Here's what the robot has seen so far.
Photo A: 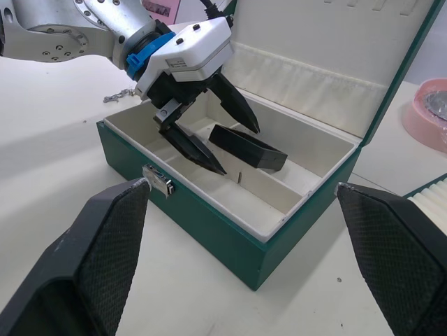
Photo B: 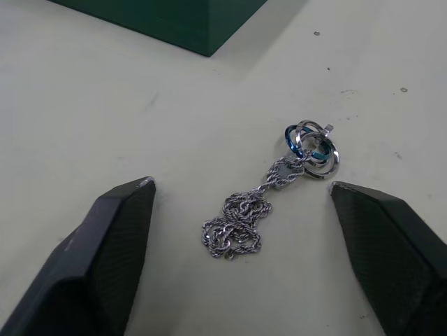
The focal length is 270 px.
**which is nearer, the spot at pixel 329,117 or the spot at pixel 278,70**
spot at pixel 329,117

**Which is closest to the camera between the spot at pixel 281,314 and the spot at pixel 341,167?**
spot at pixel 281,314

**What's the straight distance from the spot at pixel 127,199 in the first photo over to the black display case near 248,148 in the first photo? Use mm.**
210

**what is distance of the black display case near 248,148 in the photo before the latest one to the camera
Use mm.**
281

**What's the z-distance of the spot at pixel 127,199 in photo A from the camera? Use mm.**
81

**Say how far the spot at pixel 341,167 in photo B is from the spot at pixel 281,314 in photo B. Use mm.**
63

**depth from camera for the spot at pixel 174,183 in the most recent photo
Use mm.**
106

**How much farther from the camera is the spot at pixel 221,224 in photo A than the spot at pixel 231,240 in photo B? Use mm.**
112

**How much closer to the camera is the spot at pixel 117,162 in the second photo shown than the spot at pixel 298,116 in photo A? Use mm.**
208

